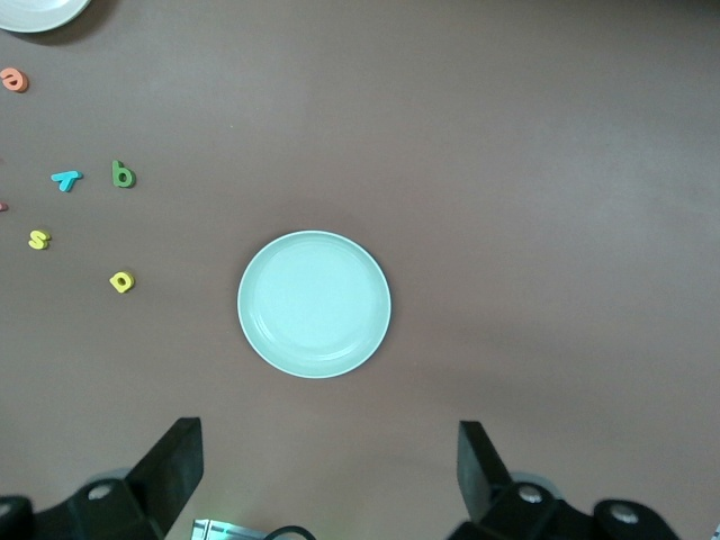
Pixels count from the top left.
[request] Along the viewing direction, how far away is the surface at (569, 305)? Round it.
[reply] That's 58 cm.
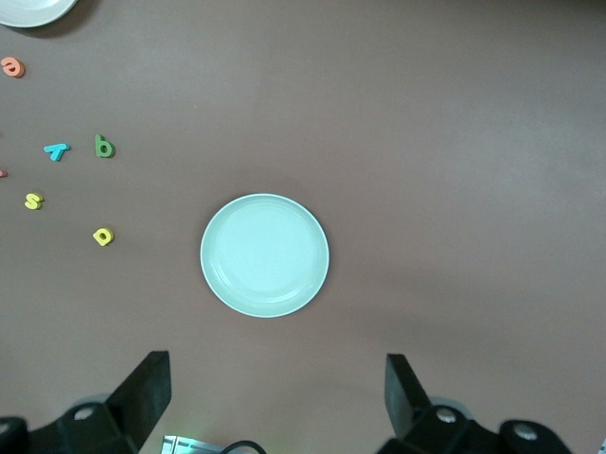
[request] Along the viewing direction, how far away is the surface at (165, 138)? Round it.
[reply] That's 55 cm.
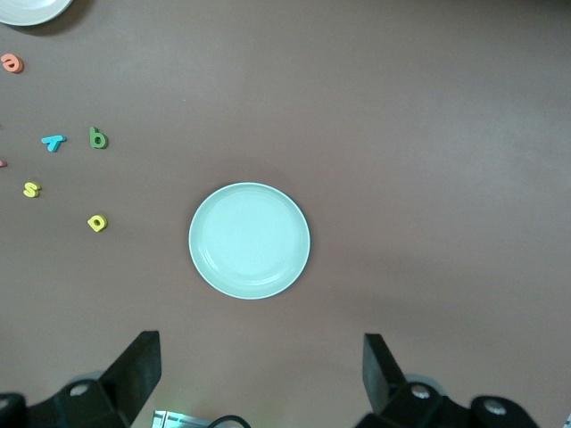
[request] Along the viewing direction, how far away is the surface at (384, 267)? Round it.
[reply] That's 60 cm.
